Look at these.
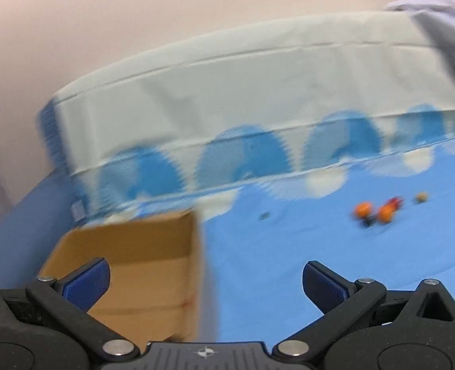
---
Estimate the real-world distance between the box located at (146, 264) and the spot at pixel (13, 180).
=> approximately 34.2 in
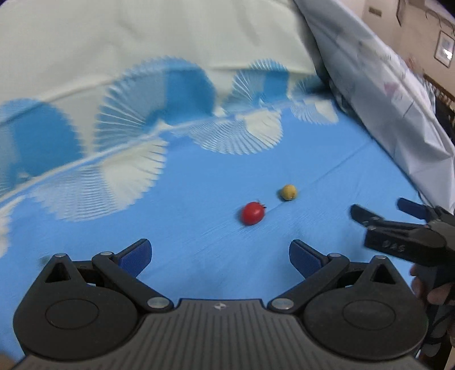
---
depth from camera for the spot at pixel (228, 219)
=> approximately 11.7 in
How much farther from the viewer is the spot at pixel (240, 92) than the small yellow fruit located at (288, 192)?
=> approximately 6.2 in
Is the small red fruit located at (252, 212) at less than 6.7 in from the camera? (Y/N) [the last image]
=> N
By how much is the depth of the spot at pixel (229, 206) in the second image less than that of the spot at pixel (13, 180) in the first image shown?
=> 27.5 in
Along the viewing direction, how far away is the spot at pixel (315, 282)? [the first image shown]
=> approximately 4.7 in
